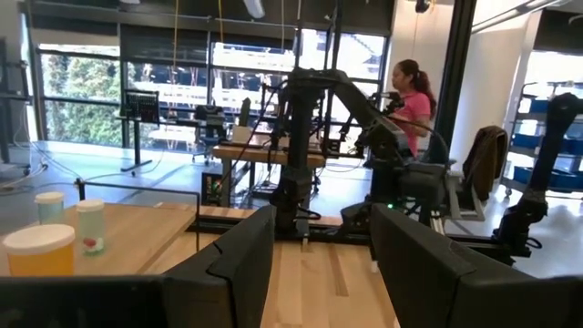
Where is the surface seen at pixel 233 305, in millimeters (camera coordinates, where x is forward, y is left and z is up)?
(61, 13, -29)

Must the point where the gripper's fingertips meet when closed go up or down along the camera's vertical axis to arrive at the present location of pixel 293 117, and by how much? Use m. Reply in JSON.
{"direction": "up", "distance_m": 0.133}

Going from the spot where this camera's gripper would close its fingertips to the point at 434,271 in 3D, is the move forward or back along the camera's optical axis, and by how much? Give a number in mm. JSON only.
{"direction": "back", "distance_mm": 44}

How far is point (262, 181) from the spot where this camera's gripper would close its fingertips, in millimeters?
2972

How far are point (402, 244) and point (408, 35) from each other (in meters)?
4.46

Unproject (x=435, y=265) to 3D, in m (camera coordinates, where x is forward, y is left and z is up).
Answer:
(0.065, -0.031, -0.022)

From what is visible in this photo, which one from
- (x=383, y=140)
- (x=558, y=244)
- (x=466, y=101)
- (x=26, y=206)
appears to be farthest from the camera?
(x=466, y=101)

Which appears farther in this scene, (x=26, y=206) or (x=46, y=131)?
(x=46, y=131)

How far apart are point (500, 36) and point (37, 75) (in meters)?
6.05

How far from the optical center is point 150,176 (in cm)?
348.1

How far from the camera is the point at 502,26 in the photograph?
377.2 cm

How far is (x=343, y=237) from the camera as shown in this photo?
0.76 m

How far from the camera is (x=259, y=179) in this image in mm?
3119

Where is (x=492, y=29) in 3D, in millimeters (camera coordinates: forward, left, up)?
(3782, -2564, 1778)

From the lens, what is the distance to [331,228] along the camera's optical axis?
802mm

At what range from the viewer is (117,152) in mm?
4025

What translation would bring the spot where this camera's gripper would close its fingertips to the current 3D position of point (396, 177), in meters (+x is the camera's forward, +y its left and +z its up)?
(0.442, -0.181, 0.000)

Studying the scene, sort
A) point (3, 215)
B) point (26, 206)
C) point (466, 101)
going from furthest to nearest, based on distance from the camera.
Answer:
1. point (466, 101)
2. point (26, 206)
3. point (3, 215)

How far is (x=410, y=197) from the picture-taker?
1.785 feet

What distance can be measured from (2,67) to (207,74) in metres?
2.18

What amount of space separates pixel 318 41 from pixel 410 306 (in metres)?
4.17

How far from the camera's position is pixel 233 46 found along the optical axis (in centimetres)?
389.7

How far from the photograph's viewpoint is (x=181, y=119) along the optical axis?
375.2 centimetres

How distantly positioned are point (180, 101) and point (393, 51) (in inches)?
115.47

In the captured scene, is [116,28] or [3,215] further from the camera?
[116,28]

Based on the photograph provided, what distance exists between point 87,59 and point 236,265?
15.997ft

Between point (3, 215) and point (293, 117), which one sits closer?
point (293, 117)
